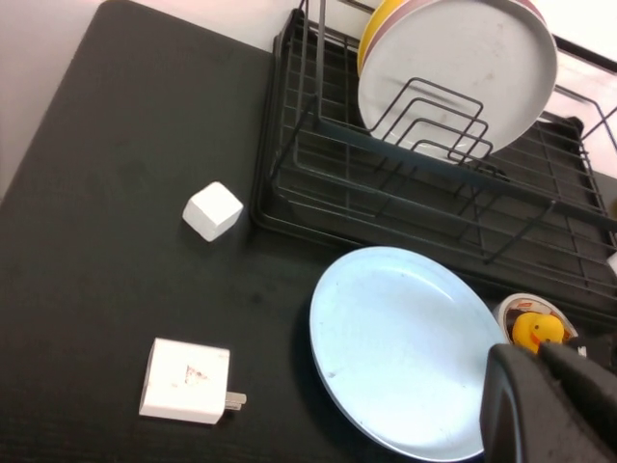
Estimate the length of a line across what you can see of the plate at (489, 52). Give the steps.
Physical size ≈ 18.8 cm
Edge pixels: (360, 81), (554, 81)
Size in the image = 554 − 360 = 194 px
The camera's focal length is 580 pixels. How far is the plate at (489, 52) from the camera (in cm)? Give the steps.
Depth = focal length × physical size ÷ size in the image = 580 × 18.8 ÷ 194 = 56.2 cm
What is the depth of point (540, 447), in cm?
7.6
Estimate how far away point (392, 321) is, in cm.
52.2
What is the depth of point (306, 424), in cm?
43.9
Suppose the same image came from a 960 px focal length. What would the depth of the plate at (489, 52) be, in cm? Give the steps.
Depth = focal length × physical size ÷ size in the image = 960 × 18.8 ÷ 194 = 93.0 cm
